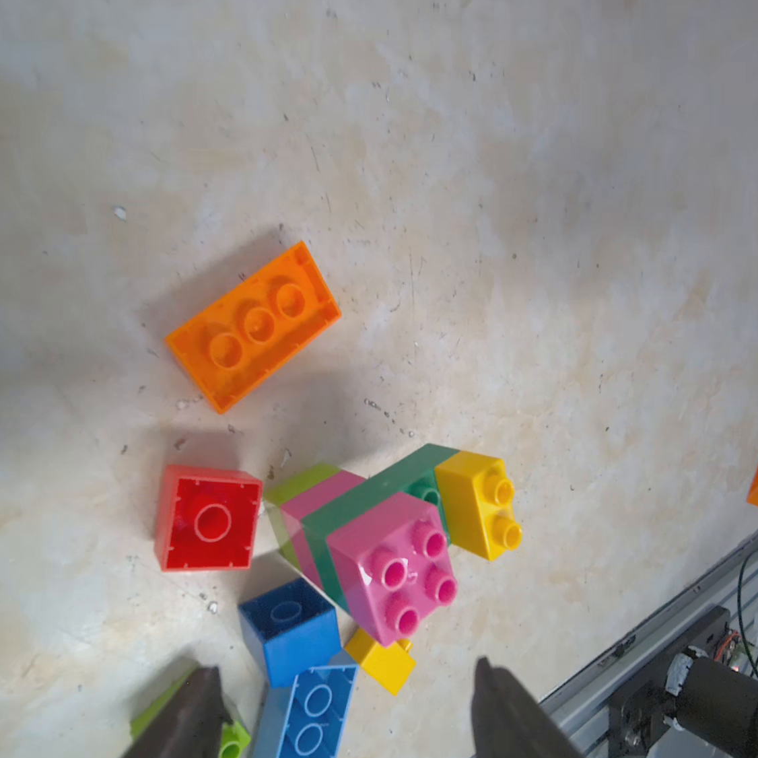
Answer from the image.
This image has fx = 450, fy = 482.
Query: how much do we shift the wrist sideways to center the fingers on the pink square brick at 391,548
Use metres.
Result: right 0.016
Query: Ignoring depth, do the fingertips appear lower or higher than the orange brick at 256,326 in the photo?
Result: lower
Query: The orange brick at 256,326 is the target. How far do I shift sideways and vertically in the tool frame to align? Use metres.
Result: left 0.031, then up 0.041
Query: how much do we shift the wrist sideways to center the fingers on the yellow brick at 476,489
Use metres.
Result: right 0.047
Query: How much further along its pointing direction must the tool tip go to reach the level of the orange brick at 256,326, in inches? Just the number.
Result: 4.2
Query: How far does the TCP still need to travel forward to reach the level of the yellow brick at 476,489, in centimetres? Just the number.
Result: 6.5
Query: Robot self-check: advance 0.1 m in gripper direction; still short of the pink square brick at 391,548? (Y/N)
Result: N
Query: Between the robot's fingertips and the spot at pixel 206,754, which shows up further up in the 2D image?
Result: the robot's fingertips
